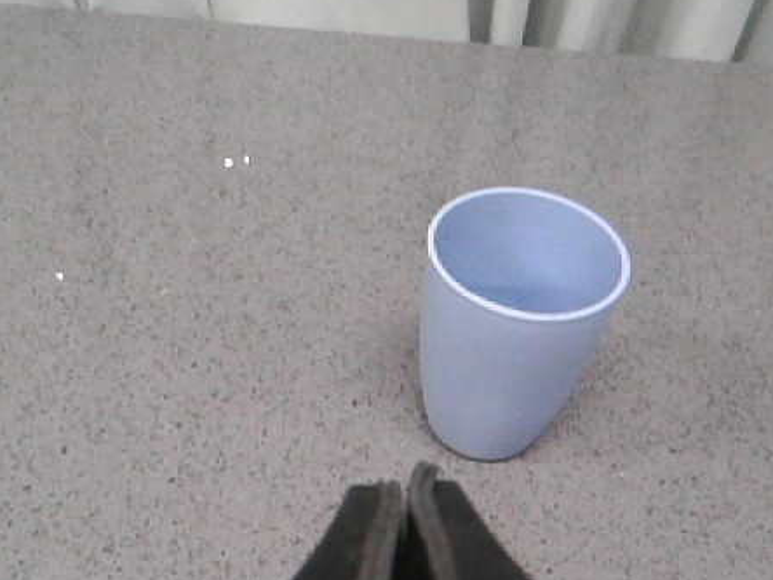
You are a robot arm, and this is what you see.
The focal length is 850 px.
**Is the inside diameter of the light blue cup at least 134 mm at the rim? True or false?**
false

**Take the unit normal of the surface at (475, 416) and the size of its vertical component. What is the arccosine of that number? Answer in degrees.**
81 deg

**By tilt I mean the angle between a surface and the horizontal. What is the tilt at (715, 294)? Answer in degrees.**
0 deg

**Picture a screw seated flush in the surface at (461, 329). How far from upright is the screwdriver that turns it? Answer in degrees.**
83 deg

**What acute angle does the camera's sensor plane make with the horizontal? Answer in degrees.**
47 deg

